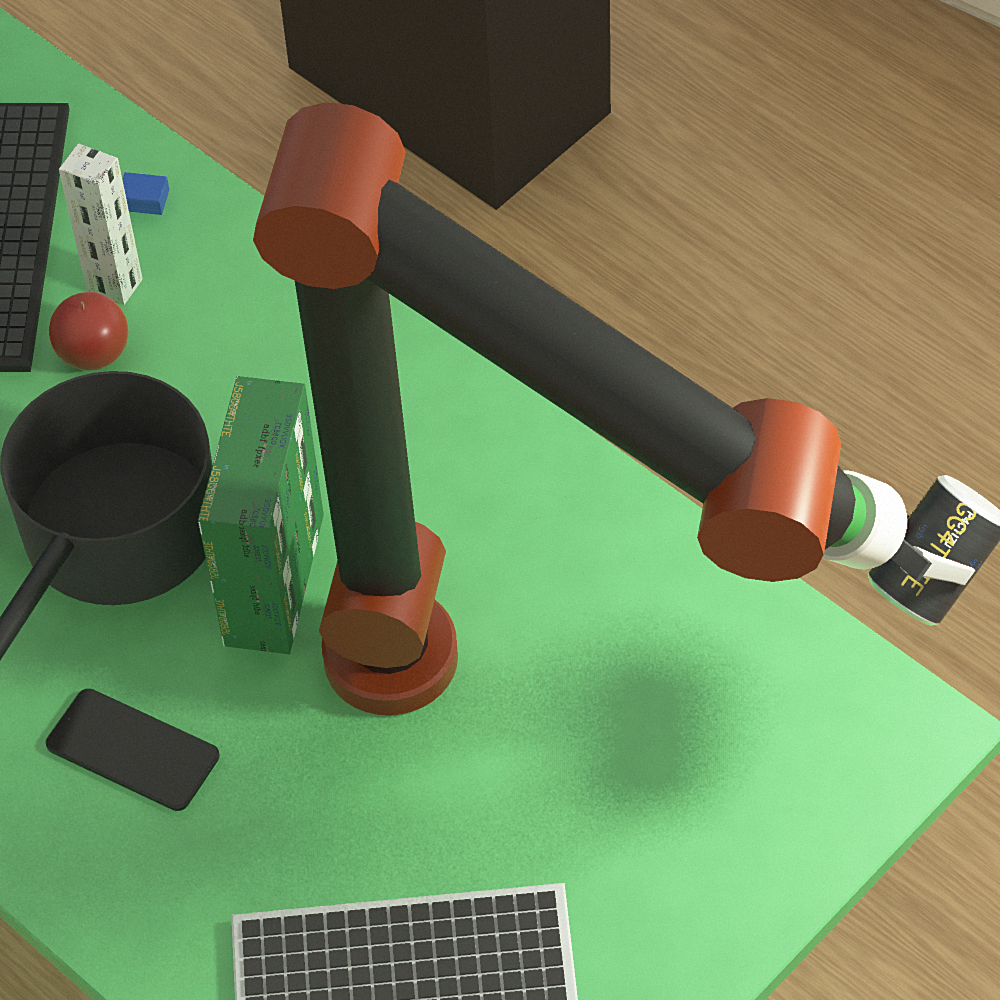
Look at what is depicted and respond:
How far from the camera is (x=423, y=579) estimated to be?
9.246ft

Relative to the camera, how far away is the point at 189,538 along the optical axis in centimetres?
296.1

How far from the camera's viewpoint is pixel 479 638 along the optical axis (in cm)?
295.4

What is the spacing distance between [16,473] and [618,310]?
1471 mm

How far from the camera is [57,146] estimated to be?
10.864 feet

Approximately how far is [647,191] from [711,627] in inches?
62.33

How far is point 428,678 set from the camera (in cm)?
288.9

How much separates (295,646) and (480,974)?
1.305 ft

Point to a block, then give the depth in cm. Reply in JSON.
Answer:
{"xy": [145, 192], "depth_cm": 325.8}

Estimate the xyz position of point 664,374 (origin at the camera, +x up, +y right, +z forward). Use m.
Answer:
(0.096, 0.126, 2.372)

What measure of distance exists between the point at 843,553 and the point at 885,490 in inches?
2.50

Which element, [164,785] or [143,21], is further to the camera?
[143,21]

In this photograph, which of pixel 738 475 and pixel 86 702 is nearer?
pixel 738 475

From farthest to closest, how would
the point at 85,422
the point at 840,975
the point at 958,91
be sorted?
the point at 958,91
the point at 840,975
the point at 85,422

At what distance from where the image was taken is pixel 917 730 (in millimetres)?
2879

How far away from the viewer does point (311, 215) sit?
2329 millimetres

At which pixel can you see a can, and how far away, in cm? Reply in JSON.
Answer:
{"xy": [945, 535], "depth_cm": 259.0}

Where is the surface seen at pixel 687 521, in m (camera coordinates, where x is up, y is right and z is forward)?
(-0.021, 0.183, 3.023)

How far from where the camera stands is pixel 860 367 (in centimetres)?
423.8
